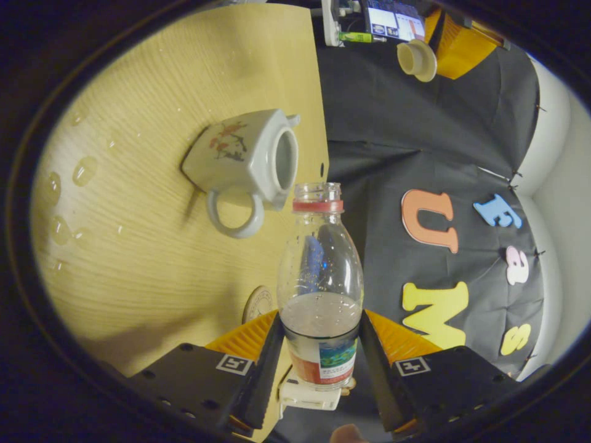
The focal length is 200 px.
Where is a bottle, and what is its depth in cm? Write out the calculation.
Location: (319, 275)
Opposite edges: (277, 286), (362, 286)
Apparent size = 362 − 277 = 85 px
True size ≈ 4.9 cm
Distance from the camera = focal length × true size / apparent size = 200 × 4.9 / 85 = 11.5 cm
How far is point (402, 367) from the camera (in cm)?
6.2
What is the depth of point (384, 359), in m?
0.076
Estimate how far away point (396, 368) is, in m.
0.062
